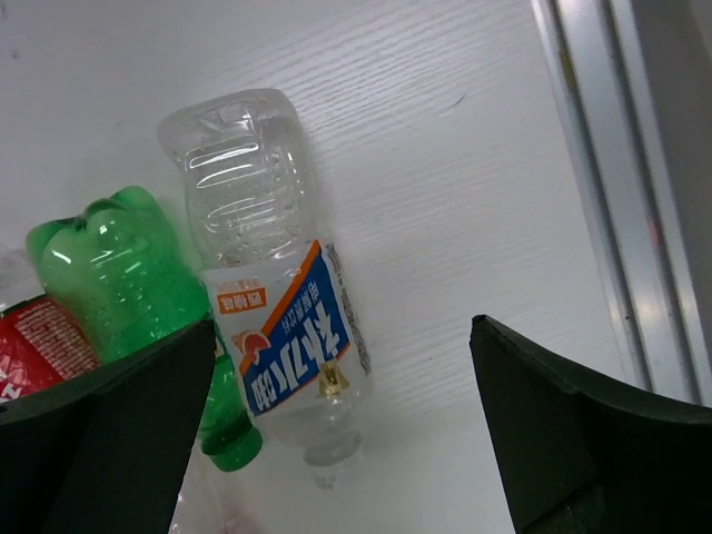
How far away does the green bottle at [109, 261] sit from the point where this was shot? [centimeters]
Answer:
It's roughly 19 cm from the lens.
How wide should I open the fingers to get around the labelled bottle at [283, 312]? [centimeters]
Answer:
I'd put it at 6 cm.
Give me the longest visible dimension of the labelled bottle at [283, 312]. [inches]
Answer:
I make the labelled bottle at [283, 312] about 7 in.
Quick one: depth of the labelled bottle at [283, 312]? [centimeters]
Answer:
The labelled bottle at [283, 312] sits about 19 cm away.
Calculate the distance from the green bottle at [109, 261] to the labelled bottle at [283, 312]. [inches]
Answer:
3 in or so.
